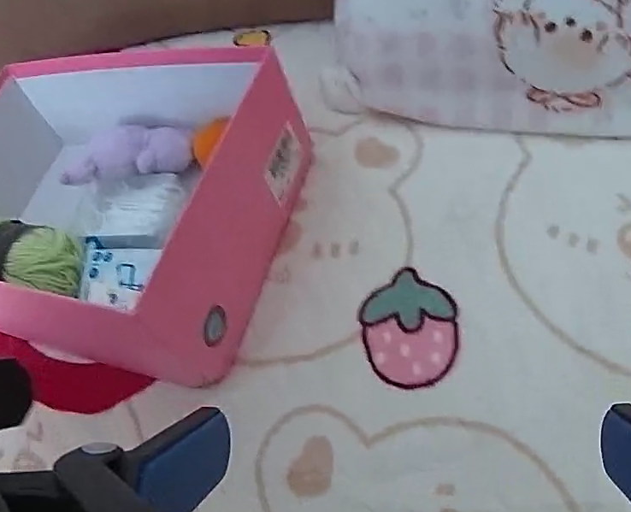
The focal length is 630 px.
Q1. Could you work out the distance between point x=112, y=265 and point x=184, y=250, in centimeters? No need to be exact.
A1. 12 centimeters.

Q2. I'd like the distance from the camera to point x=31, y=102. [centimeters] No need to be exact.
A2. 56 centimeters.

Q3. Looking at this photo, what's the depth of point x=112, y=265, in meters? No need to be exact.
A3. 0.44 meters.

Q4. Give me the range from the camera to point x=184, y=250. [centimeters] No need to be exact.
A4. 35 centimeters.

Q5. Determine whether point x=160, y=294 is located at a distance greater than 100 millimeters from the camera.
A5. Yep.

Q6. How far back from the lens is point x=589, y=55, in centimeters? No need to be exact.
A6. 39 centimeters.

